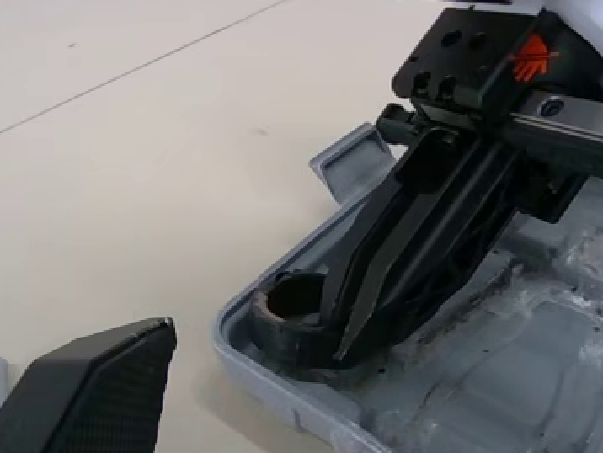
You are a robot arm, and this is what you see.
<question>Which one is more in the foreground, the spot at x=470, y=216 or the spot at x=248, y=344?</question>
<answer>spot at x=470, y=216</answer>
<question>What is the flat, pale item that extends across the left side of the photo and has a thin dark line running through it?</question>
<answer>It is a smooth, light-coloured surface, such as a tabletop or floor.</answer>
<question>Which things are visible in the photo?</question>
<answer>A grey case, a black tool-like device, a black gripper finger and a pale surface.</answer>
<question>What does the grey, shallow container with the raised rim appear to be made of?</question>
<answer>Moulded plastic.</answer>
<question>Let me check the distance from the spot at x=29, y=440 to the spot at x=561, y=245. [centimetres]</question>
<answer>21.8</answer>
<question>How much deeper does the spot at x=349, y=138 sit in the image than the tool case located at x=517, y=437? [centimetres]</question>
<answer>7.2</answer>
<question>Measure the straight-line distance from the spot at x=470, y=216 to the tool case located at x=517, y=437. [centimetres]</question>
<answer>6.7</answer>
